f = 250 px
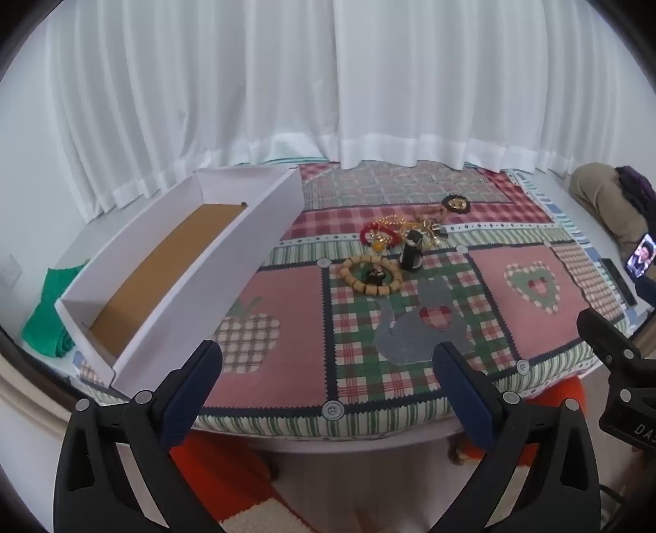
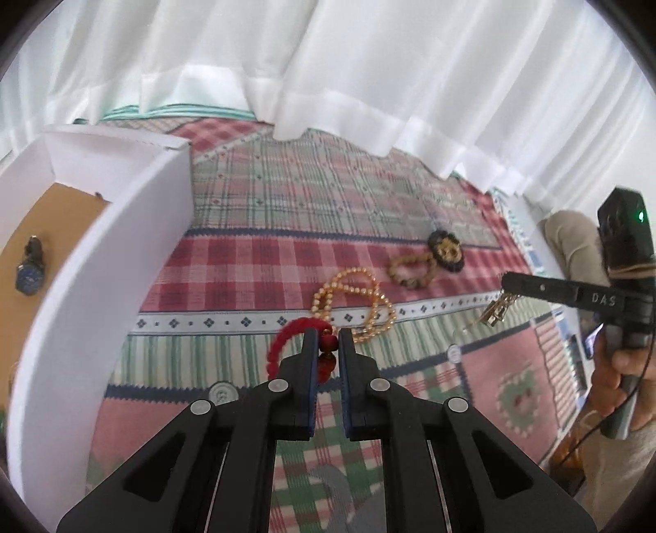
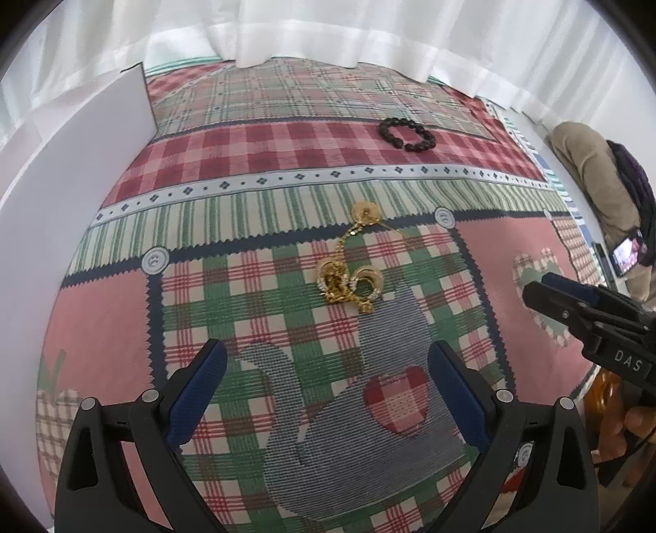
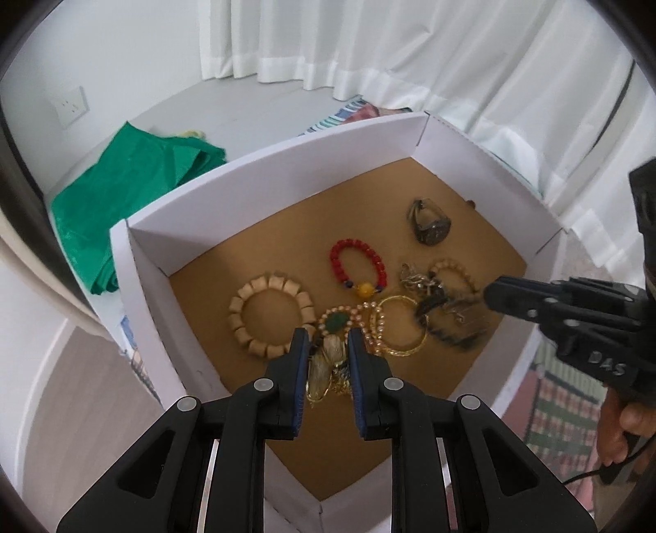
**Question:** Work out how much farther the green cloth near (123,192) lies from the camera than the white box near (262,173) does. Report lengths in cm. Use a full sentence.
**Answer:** The offset in depth of the green cloth near (123,192) relative to the white box near (262,173) is 4.2cm.

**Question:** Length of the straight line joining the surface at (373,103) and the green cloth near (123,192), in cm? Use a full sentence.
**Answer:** A string stretched from the surface at (373,103) to the green cloth near (123,192) would measure 55.1cm.

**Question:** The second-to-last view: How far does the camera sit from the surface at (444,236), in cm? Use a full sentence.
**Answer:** The distance between the lens and the surface at (444,236) is 20.2cm.

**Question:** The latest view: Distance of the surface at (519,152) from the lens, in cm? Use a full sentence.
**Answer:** The distance between the lens and the surface at (519,152) is 44.0cm.

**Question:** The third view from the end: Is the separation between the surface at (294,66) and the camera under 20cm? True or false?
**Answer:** false

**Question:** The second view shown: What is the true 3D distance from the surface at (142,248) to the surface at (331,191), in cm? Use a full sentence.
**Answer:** The direct distance between the surface at (142,248) and the surface at (331,191) works out to 25.8cm.

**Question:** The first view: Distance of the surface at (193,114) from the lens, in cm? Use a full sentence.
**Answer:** Relative to the camera, the surface at (193,114) sits at a depth of 59.5cm.

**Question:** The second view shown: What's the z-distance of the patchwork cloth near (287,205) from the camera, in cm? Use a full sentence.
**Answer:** The patchwork cloth near (287,205) appears at a camera distance of 30.2cm.

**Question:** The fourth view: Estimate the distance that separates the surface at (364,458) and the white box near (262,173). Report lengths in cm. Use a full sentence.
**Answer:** The Euclidean distance from the surface at (364,458) to the white box near (262,173) measures 29.6cm.

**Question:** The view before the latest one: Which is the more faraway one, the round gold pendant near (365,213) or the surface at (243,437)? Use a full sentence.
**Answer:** Seen from the camera, of the round gold pendant near (365,213) and the surface at (243,437) the further one is the round gold pendant near (365,213).

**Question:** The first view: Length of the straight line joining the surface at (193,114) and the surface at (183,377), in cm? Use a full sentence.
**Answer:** The 3D distance between the surface at (193,114) and the surface at (183,377) comes to 82.2cm.

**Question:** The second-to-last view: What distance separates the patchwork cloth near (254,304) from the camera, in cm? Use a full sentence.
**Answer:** Seen from the camera, the patchwork cloth near (254,304) lies at a depth of 15.5cm.

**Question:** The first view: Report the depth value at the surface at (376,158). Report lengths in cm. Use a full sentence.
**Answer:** From where the picture was taken, the surface at (376,158) is about 69.9cm away.

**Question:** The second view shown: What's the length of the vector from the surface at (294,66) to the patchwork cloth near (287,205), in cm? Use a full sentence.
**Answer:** The distance from the surface at (294,66) to the patchwork cloth near (287,205) is 21.7cm.

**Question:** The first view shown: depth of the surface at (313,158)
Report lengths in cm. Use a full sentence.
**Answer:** The range from the camera to the surface at (313,158) is 73.6cm.

